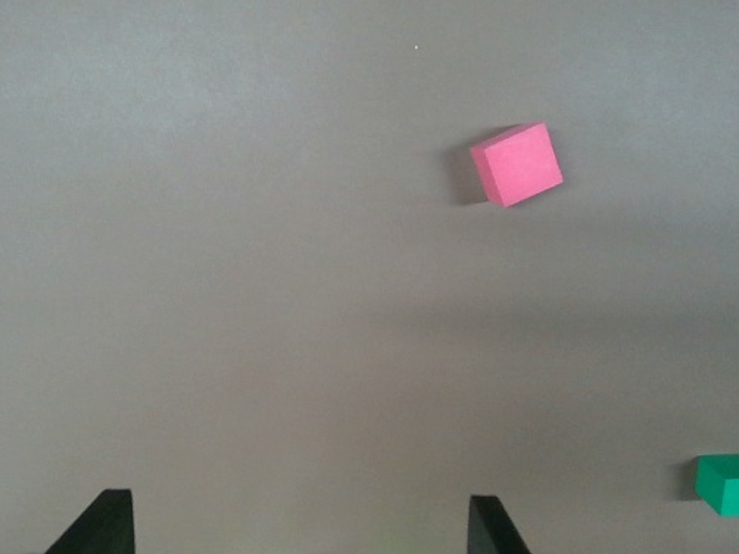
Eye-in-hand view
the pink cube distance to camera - 21.5 inches
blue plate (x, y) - blue plate not found
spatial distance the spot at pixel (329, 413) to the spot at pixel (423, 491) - 6.1 inches
